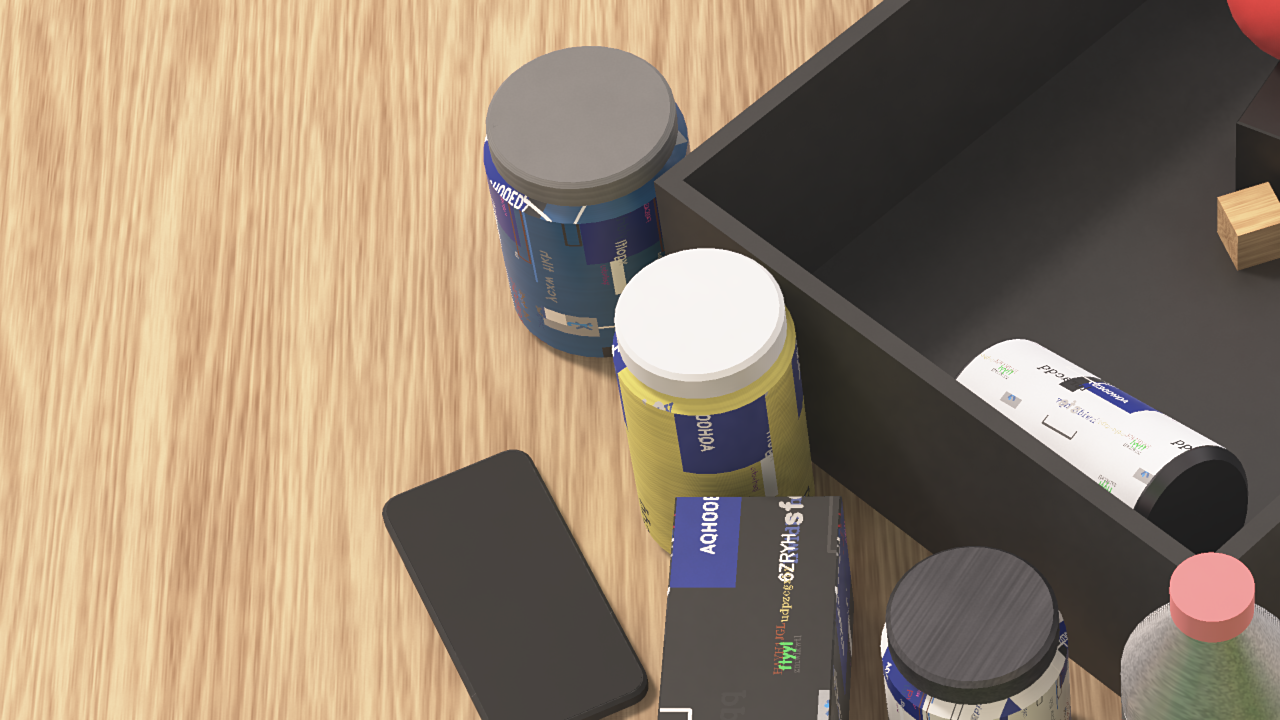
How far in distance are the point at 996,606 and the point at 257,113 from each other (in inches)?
19.76

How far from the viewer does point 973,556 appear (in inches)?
61.44

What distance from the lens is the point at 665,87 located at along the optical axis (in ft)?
5.601

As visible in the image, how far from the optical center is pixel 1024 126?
1.822m

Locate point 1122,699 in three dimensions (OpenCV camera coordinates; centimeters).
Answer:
(17.8, 12.5, 150.6)

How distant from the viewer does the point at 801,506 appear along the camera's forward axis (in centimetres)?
161.4

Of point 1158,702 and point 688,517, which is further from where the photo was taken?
point 688,517

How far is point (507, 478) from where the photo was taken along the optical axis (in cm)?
172.4

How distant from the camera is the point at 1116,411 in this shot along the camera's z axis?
5.302 ft

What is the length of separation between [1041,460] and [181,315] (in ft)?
1.439

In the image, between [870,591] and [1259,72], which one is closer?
[870,591]

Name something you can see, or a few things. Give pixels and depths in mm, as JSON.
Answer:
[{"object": "cube", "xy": [1250, 225], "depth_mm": 1743}]

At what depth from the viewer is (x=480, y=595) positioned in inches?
66.46

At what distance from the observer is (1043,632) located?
153.6 centimetres

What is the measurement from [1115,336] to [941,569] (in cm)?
22.3

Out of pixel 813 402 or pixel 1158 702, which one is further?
pixel 813 402

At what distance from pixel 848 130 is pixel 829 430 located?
137mm

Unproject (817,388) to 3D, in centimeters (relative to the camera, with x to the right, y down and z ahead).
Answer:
(7.3, 1.2, 167.3)
